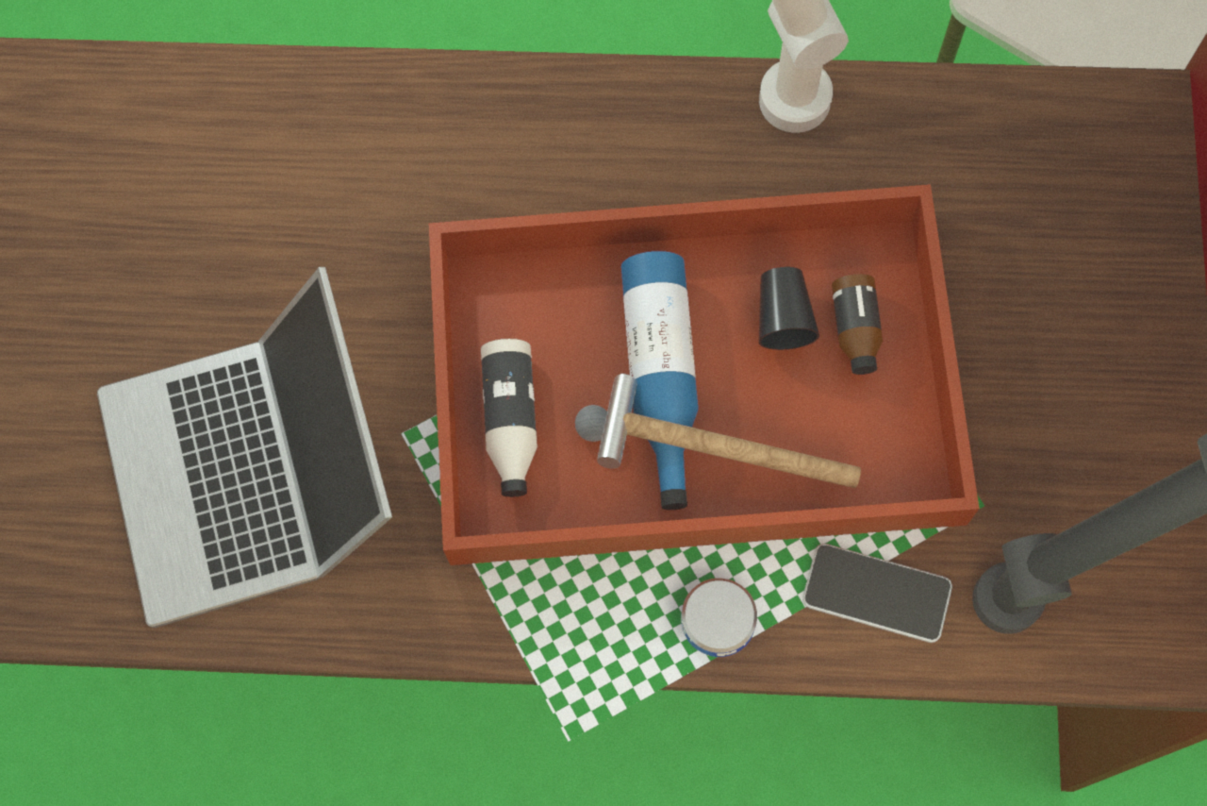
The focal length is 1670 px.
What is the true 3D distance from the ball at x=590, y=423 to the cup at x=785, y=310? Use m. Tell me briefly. Looks like 0.26 m.
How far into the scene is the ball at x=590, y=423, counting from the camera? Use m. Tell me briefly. Maybe 1.94 m.
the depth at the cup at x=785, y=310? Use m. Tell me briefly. It's 1.95 m away.
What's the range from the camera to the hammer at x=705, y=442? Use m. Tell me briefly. 1.90 m.
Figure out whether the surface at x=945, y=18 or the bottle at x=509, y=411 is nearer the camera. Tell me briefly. Looks like the bottle at x=509, y=411.
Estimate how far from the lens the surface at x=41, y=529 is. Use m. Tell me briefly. Its depth is about 1.96 m.
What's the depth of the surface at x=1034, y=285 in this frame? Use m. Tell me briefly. 2.03 m or so.
